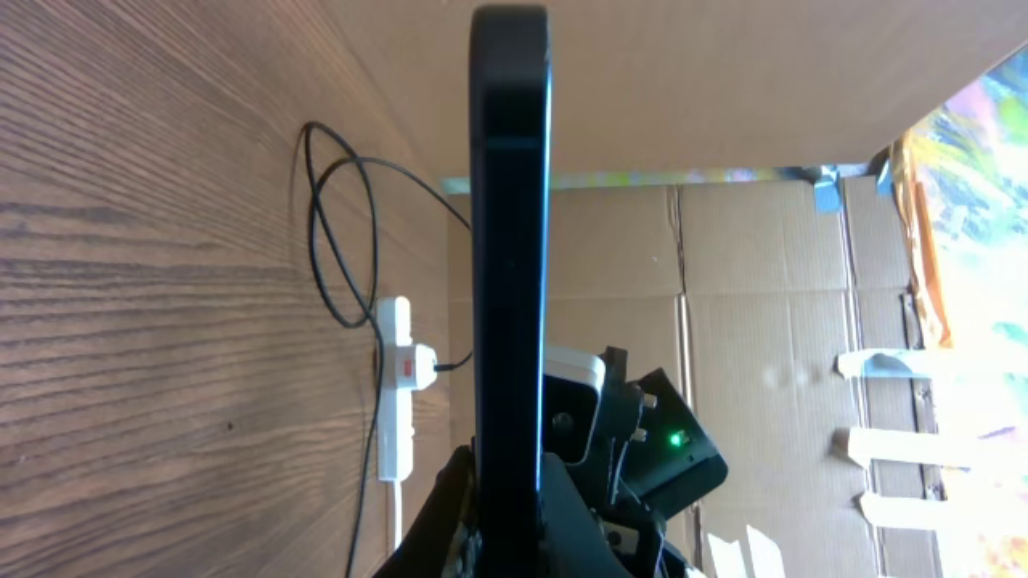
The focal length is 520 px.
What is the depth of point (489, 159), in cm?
6.0
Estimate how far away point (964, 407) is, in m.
0.897
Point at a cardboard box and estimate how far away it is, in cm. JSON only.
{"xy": [736, 312], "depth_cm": 95.7}
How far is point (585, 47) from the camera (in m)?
0.575
